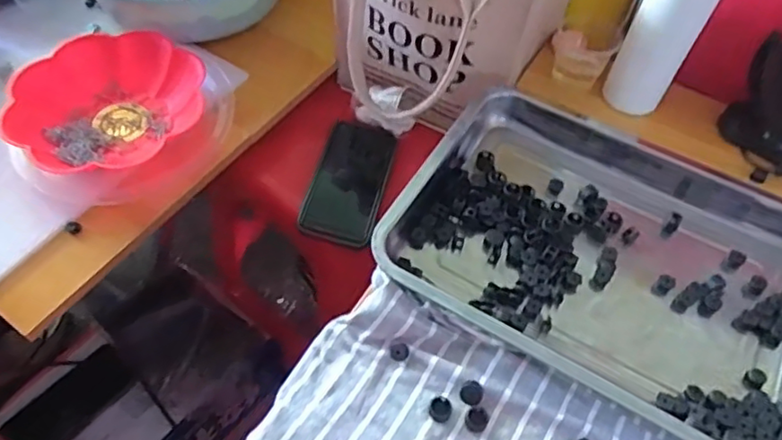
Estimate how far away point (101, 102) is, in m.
0.631
